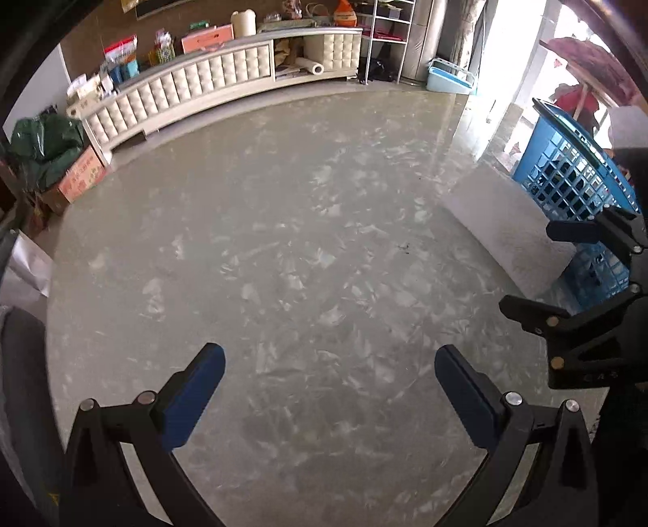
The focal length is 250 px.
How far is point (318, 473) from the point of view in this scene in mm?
127

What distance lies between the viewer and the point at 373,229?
0.218 meters

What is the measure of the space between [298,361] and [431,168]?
263mm

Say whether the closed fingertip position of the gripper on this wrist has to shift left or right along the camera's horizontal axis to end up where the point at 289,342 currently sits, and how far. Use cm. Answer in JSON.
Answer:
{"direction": "left", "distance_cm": 2.5}

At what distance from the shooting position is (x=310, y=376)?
0.525ft

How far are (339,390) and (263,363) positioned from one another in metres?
0.056

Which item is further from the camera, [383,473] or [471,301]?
[471,301]

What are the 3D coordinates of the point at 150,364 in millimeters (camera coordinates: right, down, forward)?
(-140, 74, 152)

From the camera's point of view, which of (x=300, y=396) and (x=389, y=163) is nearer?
(x=300, y=396)

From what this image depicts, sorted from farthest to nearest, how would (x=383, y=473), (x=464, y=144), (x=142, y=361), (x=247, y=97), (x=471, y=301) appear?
(x=247, y=97) > (x=464, y=144) > (x=471, y=301) > (x=142, y=361) > (x=383, y=473)

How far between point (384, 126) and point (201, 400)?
1.207 ft

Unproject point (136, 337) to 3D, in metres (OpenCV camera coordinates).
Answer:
(-0.160, 0.056, 0.159)

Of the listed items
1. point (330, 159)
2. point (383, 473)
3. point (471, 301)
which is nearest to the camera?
point (383, 473)

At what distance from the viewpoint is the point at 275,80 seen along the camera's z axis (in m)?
1.085

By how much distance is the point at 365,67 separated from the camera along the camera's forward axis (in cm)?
119.2

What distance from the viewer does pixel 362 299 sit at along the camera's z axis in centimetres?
18.7

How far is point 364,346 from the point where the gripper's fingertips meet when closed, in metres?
0.053

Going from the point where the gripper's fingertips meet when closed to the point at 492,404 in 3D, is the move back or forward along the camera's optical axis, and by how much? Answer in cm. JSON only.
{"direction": "back", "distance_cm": 7.3}

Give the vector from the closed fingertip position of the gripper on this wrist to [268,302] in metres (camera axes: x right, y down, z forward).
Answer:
(-0.043, -0.011, 0.052)

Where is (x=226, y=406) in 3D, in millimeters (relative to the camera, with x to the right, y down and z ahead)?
(-70, 95, 146)

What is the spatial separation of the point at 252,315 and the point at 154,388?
104 mm

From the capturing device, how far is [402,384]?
6.25 inches

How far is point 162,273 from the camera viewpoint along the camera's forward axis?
0.617 ft

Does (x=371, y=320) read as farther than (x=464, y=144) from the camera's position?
No

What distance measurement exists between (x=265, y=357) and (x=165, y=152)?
0.314 m

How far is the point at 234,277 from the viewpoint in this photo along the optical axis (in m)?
0.191

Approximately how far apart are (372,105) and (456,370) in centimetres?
40.5
